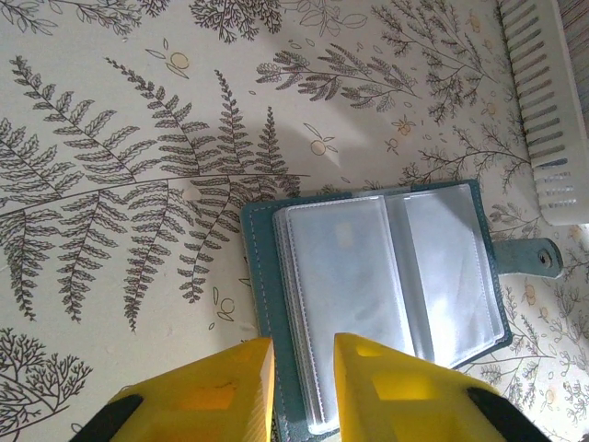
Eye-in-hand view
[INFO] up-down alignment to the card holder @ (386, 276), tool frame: down 2.8 cm
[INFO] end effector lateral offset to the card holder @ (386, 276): right 4.1 cm
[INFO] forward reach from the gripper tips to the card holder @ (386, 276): 7.5 cm
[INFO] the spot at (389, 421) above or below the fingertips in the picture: below
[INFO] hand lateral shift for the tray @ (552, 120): right 17.7 cm
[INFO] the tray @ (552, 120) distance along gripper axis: 18.7 cm
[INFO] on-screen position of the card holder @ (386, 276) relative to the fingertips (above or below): above
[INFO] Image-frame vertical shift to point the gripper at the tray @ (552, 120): up
